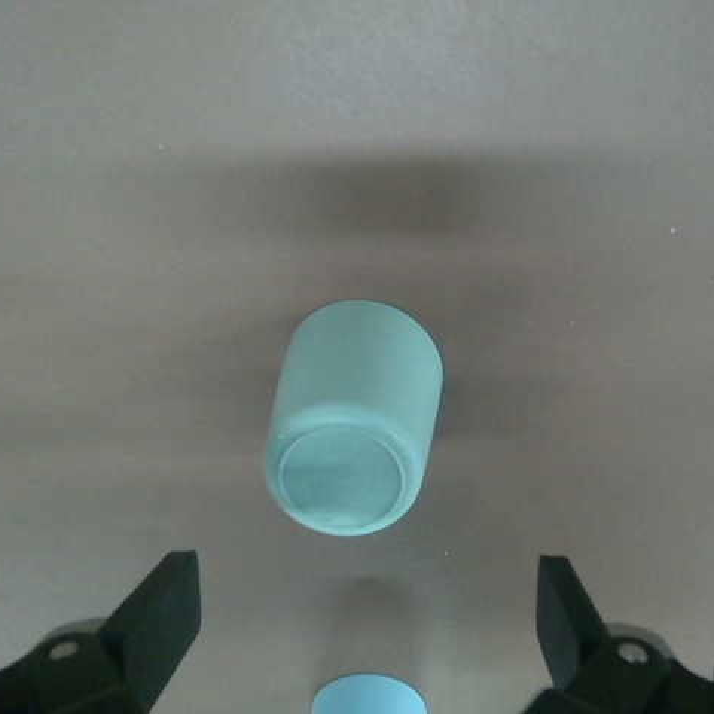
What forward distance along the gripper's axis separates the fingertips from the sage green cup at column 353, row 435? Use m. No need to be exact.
0.03 metres.

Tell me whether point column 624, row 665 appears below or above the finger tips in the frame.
Below.

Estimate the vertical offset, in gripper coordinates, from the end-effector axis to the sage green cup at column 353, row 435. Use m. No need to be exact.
Up by 0.03 metres.

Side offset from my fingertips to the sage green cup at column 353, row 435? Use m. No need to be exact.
Left by 0.01 metres.

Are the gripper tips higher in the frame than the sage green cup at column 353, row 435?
No.

